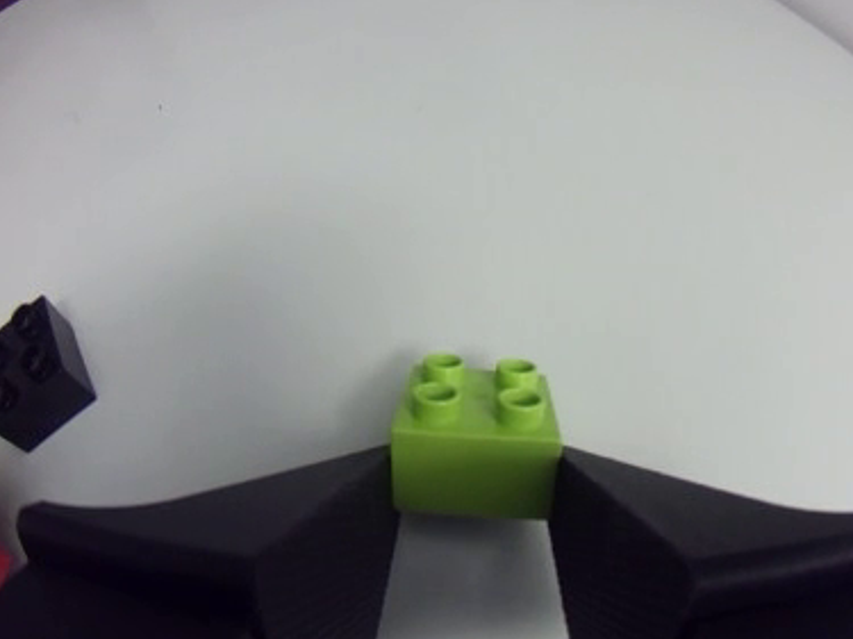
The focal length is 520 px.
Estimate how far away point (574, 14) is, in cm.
26.0
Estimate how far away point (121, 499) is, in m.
0.106
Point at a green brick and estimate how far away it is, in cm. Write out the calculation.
Location: (471, 428)
Edges: (391, 431), (559, 442)
Size in pixels = sqrt((559 - 391)^2 + (442 - 431)^2) = 168 px
Physical size ≈ 3.4 cm
Distance = focal length * physical size / size in pixels = 520 * 3.4 / 168 = 10.5 cm
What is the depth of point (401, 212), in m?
0.164
